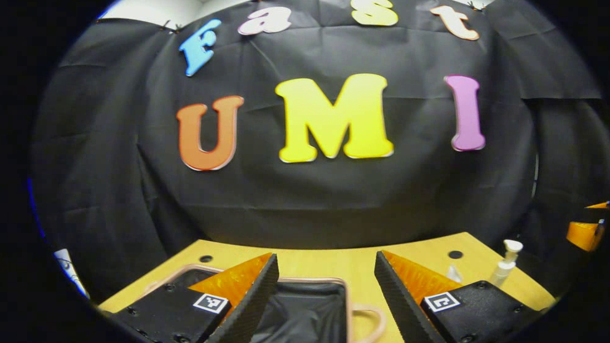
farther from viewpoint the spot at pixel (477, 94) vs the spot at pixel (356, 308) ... The spot at pixel (477, 94).
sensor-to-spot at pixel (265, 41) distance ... 537mm.
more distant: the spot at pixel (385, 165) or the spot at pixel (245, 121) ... The spot at pixel (245, 121).
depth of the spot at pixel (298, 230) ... 576mm.
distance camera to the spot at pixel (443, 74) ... 425mm.
